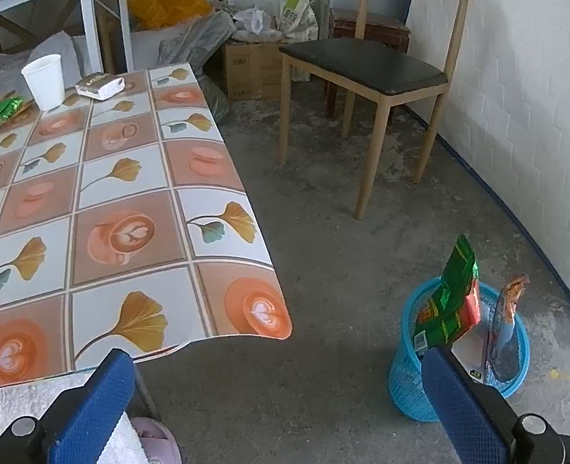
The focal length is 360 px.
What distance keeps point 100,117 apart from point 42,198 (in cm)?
19.4

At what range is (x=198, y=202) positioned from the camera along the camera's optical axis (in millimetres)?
321

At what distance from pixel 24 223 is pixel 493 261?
1104 mm

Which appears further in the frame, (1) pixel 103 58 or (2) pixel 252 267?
(1) pixel 103 58

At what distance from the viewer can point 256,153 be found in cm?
127.2

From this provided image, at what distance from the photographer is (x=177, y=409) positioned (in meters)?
0.624

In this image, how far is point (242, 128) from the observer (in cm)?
140.3

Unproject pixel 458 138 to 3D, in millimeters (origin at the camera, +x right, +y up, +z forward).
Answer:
(705, 386, 1302)

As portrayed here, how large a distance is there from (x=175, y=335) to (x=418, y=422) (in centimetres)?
61.6

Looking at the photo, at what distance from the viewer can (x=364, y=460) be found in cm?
56.4

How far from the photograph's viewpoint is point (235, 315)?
238 millimetres

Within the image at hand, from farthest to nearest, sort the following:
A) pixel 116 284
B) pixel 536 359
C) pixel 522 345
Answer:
pixel 536 359
pixel 522 345
pixel 116 284

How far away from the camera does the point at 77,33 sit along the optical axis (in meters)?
1.333

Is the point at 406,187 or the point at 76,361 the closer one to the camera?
the point at 76,361

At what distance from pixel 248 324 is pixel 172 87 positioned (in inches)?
17.75

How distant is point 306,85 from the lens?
5.822 feet

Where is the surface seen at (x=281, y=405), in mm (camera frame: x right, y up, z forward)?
(-6, -341, 647)

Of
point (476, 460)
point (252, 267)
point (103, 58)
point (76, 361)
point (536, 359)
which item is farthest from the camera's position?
point (103, 58)

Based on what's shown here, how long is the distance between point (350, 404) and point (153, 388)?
16.02 inches

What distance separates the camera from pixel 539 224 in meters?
0.962

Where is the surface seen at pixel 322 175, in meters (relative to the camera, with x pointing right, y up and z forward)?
(0.125, 0.188, 1.184)

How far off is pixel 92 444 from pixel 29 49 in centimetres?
187.5

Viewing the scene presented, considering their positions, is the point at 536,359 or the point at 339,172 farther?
the point at 339,172
